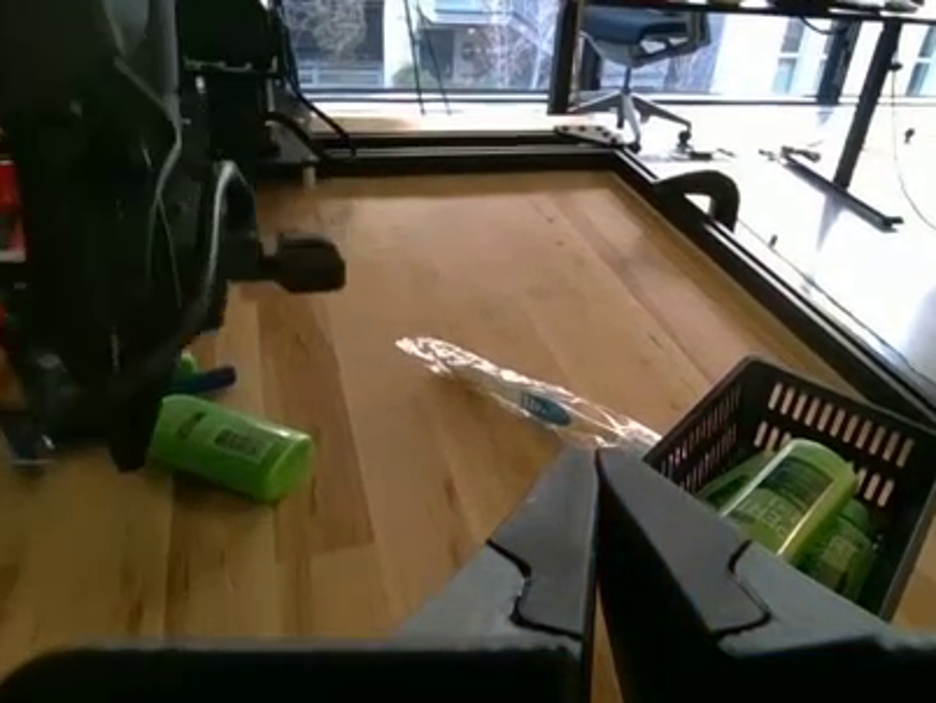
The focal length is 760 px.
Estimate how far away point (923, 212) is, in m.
3.164
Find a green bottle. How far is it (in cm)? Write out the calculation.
Location: (245, 452)
Endpoints: (221, 483), (243, 414)
Span in the image = sqrt((243 - 221)**2 + (483 - 414)**2) = 72 px
True span ~ 3.3 cm
Depth = focal length * true span / span in the image = 760 * 3.3 / 72 = 34.8 cm
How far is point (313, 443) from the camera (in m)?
0.393
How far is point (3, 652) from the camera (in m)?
0.277
